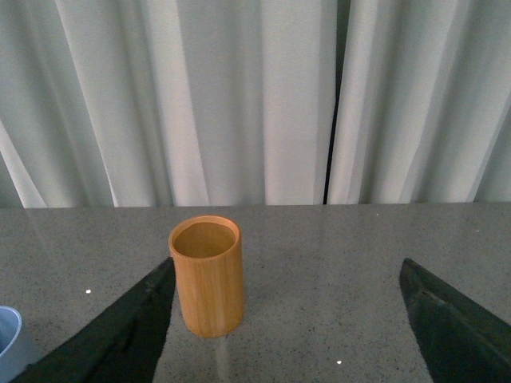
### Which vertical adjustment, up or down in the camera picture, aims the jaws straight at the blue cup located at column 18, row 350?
down

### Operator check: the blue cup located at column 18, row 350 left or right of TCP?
left

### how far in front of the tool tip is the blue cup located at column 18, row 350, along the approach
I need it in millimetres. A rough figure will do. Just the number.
98

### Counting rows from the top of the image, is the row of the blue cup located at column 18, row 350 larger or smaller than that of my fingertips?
larger

